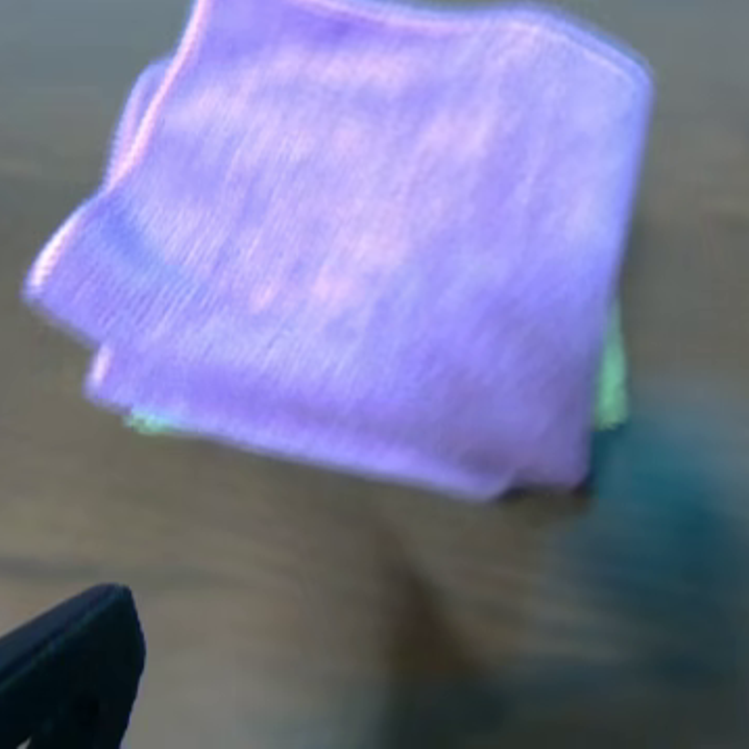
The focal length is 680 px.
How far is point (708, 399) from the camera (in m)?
0.24
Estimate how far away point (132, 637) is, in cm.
10.0
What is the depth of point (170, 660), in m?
0.20
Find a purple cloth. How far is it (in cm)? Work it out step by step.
Position in the image: (328, 270)
Edge pixels: (108, 182), (617, 275)
Apparent span = √((617 - 108)² + (275 - 182)²) = 517 px
Real span ≈ 14.5 cm
Distance from the camera = focal length · real span / apparent span = 680 · 14.5 / 517 = 19.1 cm
